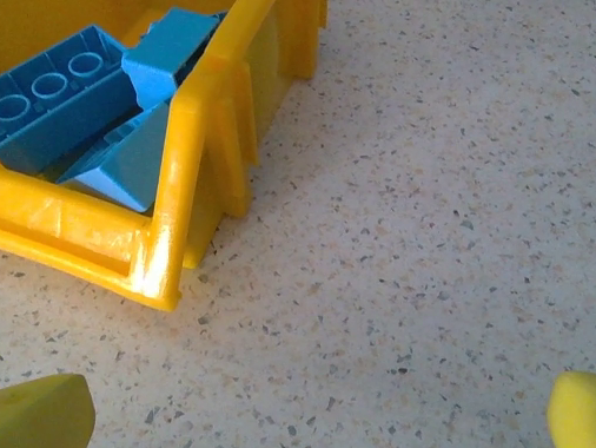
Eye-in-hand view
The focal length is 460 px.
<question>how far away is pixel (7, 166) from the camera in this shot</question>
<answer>Roughly 16.5 cm</answer>
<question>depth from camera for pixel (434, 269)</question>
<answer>Roughly 18.3 cm</answer>
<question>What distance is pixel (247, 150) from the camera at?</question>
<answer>Roughly 17.3 cm</answer>
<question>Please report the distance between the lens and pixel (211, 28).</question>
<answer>Roughly 15.9 cm</answer>
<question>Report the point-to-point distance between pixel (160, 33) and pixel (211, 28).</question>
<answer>Roughly 1.7 cm</answer>
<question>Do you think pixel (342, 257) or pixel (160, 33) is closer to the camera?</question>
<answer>Pixel (160, 33)</answer>
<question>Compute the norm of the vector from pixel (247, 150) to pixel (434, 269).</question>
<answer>Roughly 8.7 cm</answer>
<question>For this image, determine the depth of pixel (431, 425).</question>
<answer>Roughly 15.2 cm</answer>
